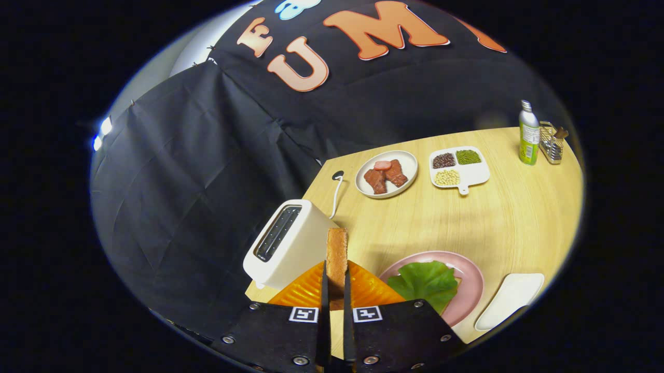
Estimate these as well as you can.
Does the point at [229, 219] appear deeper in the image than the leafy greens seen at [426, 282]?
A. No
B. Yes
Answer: B
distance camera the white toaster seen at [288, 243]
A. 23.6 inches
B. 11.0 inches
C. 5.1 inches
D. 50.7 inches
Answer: B
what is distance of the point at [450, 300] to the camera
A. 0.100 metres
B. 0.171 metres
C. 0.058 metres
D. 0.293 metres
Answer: B
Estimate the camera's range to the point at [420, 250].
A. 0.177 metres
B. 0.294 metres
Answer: B
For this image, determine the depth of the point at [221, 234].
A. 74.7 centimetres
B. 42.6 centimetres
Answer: A
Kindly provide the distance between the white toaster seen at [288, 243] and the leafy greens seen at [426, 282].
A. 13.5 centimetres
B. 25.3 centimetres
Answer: B
